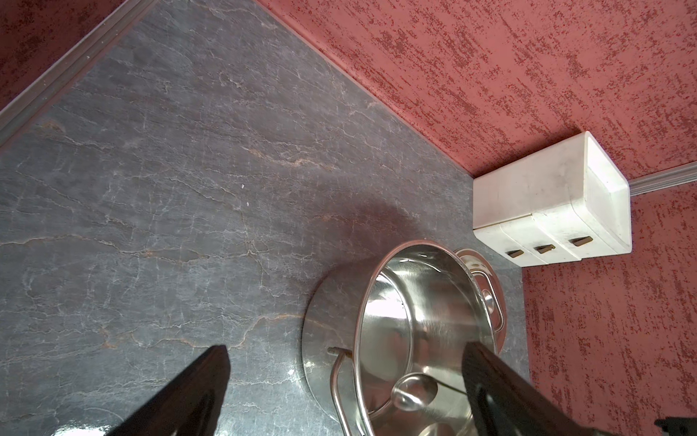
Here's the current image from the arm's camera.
In this image, the depth of the surface at <96, 269> is roughly 28.6 cm.
Looking at the surface at <76, 219> and the surface at <429, 85>, what sits nearer the lens is the surface at <76, 219>.
The distance between the lens and the surface at <461, 205> is 72.1 cm.
From the camera's viewpoint, the closer of the surface at <348, 96> and the surface at <116, 36> is the surface at <116, 36>.
The camera is separated from the surface at <261, 168> by 42.5 cm.
